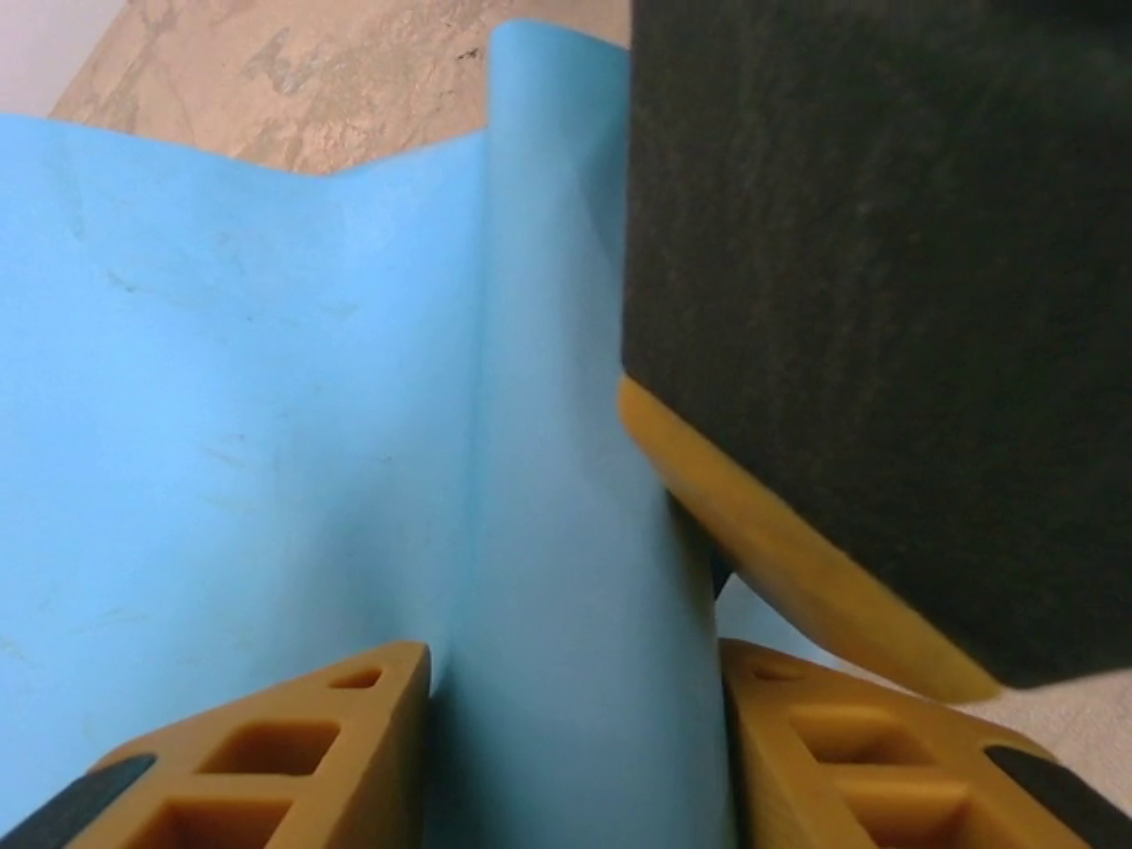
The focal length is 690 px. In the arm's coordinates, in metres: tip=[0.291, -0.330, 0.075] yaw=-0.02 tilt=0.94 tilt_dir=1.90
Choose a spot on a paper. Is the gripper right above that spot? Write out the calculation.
Paper: at (566, 586)
Going straight down, the gripper lands at: (564, 671)
Error right in the image ≈ 0.010 m
Error up in the image ≈ 0.008 m
Image right, in the arm's axes = (cos(yaw), sin(yaw)) = (cos(-0.02), sin(-0.02)) = (1.000, -0.020)
Image up, in the arm's axes = (-sin(yaw), cos(yaw)) = (0.020, 1.000)
Move = error right × image right + error up × image up = 0.010 × (1.000, -0.020) + 0.008 × (0.020, 1.000) = (0.010, 0.008) m
Goal = tip + move = (0.291, -0.330) + (0.010, 0.008) = (0.301, -0.322) m
Length of the move = √(0.010² + 0.008²) = 0.013 m
Lined up (within 0.02 m)? 0.013 < 0.02, so yes
